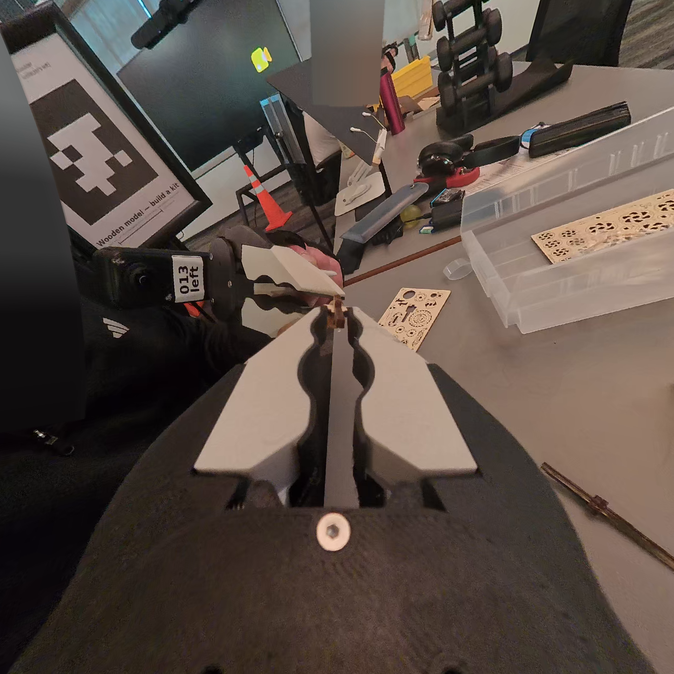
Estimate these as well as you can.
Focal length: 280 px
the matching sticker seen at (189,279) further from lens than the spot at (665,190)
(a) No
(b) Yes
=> a
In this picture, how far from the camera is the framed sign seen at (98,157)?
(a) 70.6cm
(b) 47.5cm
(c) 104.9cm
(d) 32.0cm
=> b
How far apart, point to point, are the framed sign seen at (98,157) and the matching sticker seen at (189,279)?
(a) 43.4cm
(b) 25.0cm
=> a
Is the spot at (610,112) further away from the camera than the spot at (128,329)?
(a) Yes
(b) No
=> a
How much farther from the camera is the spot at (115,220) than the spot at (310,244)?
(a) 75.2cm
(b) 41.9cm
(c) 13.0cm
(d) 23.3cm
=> d
